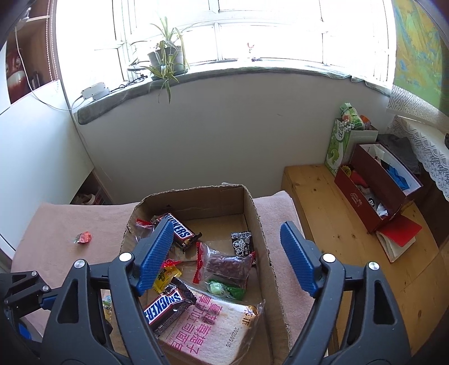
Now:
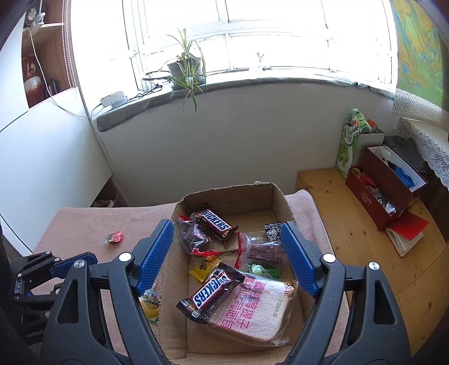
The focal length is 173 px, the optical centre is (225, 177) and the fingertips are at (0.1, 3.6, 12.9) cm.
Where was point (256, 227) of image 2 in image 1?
[223, 236]
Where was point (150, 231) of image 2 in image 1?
[116, 232]
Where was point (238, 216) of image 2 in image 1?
[205, 220]
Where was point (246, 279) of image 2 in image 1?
[201, 299]
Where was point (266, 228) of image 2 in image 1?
[233, 238]
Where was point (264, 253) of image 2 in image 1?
[225, 269]
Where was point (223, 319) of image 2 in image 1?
[173, 340]
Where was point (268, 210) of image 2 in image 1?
[239, 215]
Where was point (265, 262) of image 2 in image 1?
[226, 279]
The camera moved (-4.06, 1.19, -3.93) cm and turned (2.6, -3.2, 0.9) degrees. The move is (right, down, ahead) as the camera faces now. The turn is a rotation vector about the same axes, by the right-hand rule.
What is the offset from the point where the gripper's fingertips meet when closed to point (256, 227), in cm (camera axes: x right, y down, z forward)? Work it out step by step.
Match in image 1: (223, 236)
Lens distortion: too large to triangulate
Estimated depth ~ 28.7 cm
Right of the camera ~ 5.4 cm
Down from the camera ~ 8.8 cm
From the fingertips = (right, down, depth) - fingertips = (5.4, 8.8, 28.7) - (0.1, 3.6, 12.9) = (5.3, 5.2, 15.8) cm
Between the fingers? no
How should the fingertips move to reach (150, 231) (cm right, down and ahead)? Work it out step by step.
Match in image 1: (116, 232)
Lens distortion: too large to triangulate
Estimated depth ~ 31.5 cm
Right of the camera ~ -15.2 cm
Down from the camera ~ 11.0 cm
From the fingertips = (right, down, depth) - fingertips = (-15.2, 11.0, 31.5) - (0.1, 3.6, 12.9) = (-15.3, 7.4, 18.6) cm
Between the fingers? no
